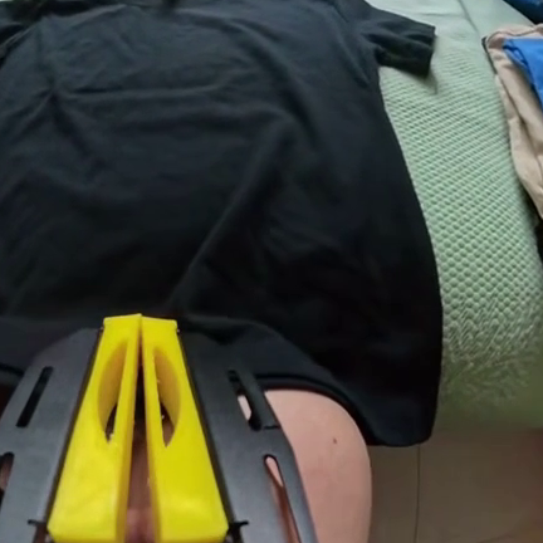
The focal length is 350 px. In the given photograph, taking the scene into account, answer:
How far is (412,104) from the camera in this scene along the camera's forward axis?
30.9 cm

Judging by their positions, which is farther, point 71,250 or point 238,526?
point 71,250

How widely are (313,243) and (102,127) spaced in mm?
191

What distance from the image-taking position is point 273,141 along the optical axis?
0.847 feet

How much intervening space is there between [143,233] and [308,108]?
6.66 inches

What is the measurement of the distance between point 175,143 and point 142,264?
0.104 m

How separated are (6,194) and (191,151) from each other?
14.8cm

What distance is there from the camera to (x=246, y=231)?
0.218 meters

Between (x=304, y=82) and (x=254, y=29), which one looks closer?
(x=304, y=82)

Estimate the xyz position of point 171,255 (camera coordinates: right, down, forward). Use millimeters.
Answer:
(-59, -10, 207)

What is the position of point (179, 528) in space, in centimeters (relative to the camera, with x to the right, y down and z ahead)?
(-1.4, 4.7, 5.1)

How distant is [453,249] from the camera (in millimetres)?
237

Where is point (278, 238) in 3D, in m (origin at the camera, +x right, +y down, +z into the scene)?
(0.005, -0.021, 0.222)

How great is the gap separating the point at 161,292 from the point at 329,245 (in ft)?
0.352

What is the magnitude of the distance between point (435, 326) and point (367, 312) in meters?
0.048

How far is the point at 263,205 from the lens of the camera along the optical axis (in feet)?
0.751

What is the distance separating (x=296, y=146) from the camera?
258 millimetres

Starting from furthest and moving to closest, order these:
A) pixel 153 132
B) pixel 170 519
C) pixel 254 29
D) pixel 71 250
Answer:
pixel 254 29 → pixel 153 132 → pixel 71 250 → pixel 170 519

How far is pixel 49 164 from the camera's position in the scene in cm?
23.3

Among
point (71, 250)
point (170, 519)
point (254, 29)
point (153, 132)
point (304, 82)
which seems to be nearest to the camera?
point (170, 519)

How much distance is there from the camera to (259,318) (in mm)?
204

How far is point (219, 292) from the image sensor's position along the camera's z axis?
202 millimetres

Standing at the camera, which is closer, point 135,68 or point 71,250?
point 71,250
